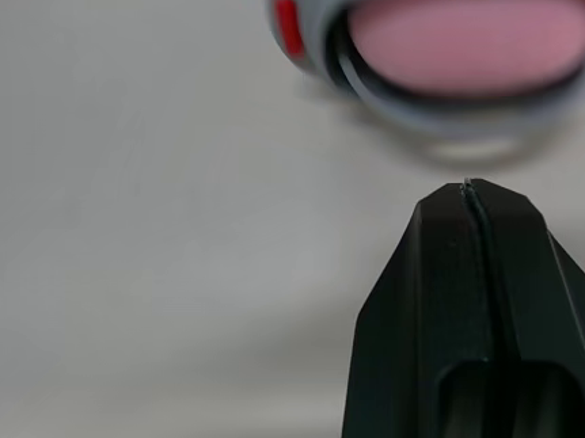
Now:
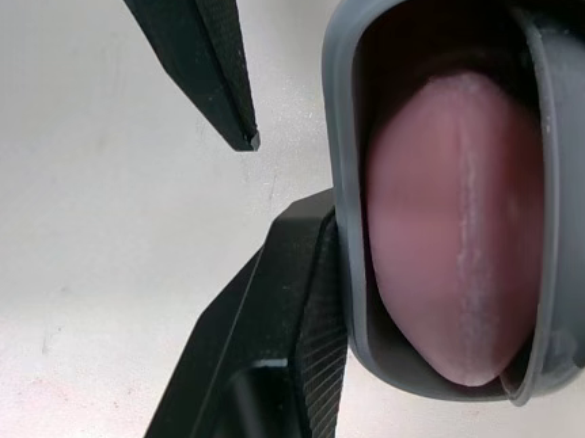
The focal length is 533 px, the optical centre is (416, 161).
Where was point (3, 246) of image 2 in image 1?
out of view
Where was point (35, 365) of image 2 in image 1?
out of view
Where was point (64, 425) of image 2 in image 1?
out of view
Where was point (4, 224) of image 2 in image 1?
out of view
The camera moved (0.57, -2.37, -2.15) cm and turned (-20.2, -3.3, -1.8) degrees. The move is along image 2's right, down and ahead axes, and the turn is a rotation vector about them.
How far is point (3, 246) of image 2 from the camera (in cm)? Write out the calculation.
Same point in image 1: out of view, so can't triangulate
Estimated depth ~ 13.8 cm
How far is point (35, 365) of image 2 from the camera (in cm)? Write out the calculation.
Same point in image 1: out of view, so can't triangulate
Estimated depth ~ 13.7 cm
